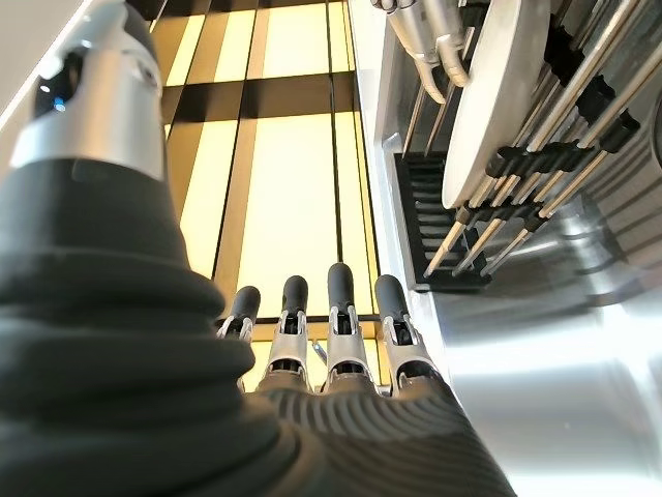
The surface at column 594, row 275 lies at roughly 29.9cm from the camera.
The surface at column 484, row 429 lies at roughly 26.3cm from the camera.
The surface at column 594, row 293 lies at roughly 29.2cm from the camera.
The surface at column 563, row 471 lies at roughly 24.1cm from the camera.
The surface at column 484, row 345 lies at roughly 29.2cm from the camera.
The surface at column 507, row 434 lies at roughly 25.9cm from the camera.
